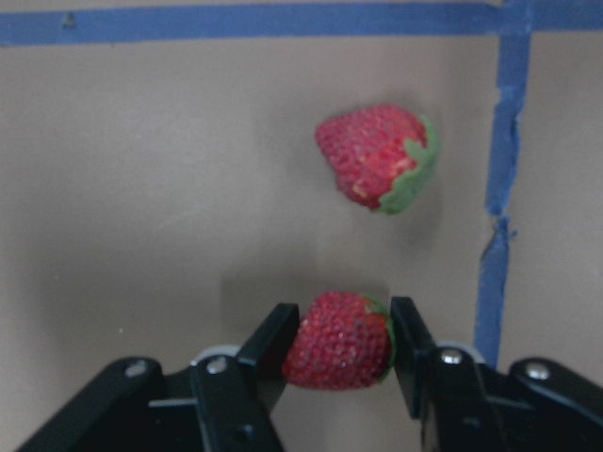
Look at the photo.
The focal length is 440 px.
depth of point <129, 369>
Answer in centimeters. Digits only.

10.5

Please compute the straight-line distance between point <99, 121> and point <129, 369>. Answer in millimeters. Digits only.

80

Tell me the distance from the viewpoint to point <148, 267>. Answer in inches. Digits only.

6.0

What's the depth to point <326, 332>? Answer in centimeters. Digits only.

13.4

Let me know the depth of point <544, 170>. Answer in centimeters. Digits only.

14.6

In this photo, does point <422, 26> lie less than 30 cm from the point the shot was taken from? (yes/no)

yes

